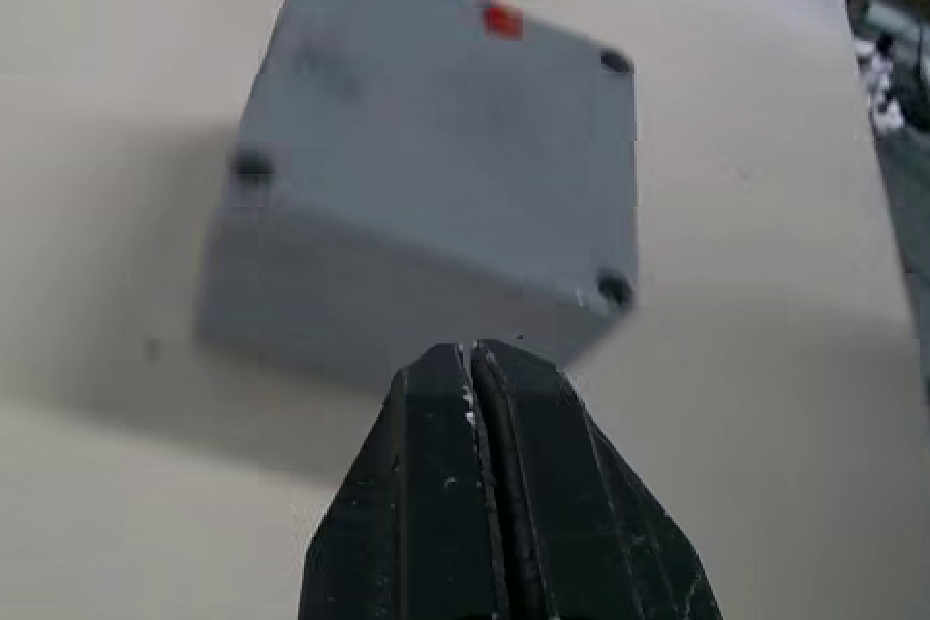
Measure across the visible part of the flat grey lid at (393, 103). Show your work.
True span ≈ 6.9 cm
Edge pixels: (265, 63), (633, 180)
Span in pixels = sqrt((633 - 265)^2 + (180 - 63)^2) = 386 px
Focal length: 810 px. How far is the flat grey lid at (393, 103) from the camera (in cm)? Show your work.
Depth = focal length * true span / span in pixels = 810 * 6.9 / 386 = 14.5 cm
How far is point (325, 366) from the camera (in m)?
0.16
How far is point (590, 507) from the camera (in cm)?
6.5
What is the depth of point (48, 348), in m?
0.14
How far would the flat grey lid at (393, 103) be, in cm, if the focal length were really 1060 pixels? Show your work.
Depth = focal length * true span / span in pixels = 1060 * 6.9 / 386 = 18.9 cm
